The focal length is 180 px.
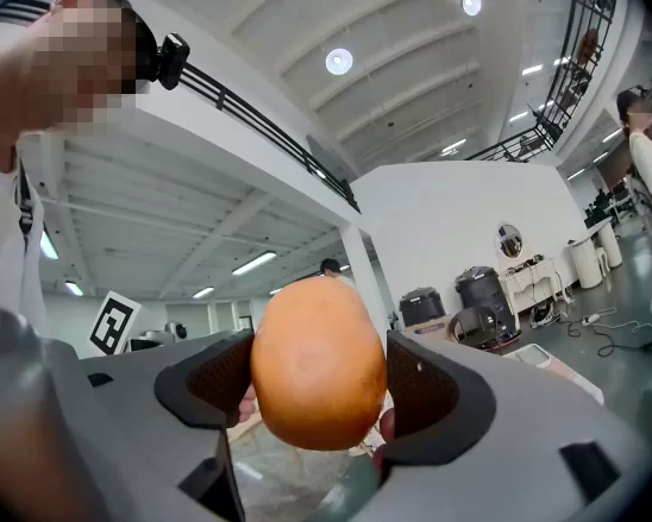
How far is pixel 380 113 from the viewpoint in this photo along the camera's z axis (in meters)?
4.27

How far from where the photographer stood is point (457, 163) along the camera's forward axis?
2.59 metres

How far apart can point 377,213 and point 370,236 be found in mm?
458

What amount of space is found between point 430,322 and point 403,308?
0.41 m

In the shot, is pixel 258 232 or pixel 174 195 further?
pixel 258 232

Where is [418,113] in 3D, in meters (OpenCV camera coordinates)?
(3.157, -4.756, 4.487)

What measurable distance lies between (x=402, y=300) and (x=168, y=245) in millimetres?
3461

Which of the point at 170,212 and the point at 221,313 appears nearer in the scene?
the point at 170,212

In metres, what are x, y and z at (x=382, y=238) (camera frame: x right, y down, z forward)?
(1.043, -0.406, 3.227)

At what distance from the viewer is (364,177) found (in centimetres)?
352.5

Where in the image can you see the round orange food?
(318, 363)

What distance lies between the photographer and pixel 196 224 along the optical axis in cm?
190.8

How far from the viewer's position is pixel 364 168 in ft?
21.60

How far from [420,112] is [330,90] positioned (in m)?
3.20

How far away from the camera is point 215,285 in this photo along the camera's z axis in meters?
4.25

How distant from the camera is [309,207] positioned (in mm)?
1844

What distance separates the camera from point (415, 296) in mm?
2232

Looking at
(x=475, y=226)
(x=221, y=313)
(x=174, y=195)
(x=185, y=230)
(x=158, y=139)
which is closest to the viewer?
(x=158, y=139)
